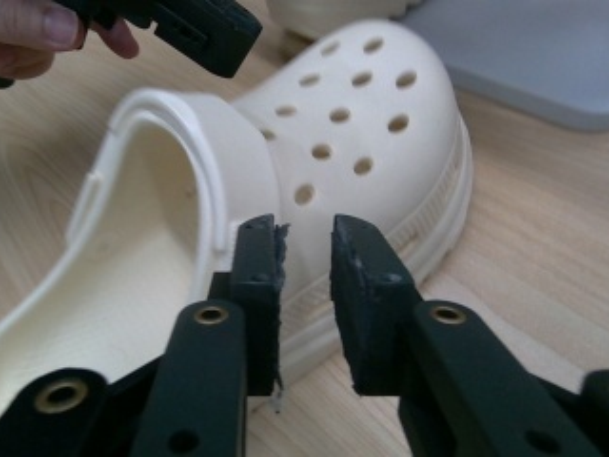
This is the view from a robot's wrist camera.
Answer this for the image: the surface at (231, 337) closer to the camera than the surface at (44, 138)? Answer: yes
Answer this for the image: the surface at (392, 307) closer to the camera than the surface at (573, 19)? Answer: yes
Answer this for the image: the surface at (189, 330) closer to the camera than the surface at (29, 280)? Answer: yes
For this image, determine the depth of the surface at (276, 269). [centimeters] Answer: 8.4
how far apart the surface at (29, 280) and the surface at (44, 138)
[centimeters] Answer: 12.7
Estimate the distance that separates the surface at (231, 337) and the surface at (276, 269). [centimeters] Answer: 2.2
